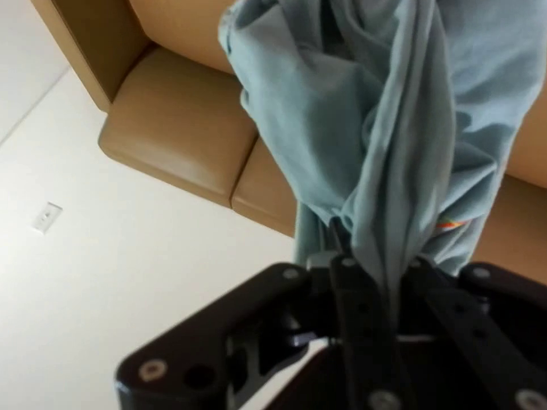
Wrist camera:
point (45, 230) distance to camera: 6 feet
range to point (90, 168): 6 feet
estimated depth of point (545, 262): 4 feet
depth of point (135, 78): 5 feet
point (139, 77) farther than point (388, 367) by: 5 feet
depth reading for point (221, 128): 5 feet
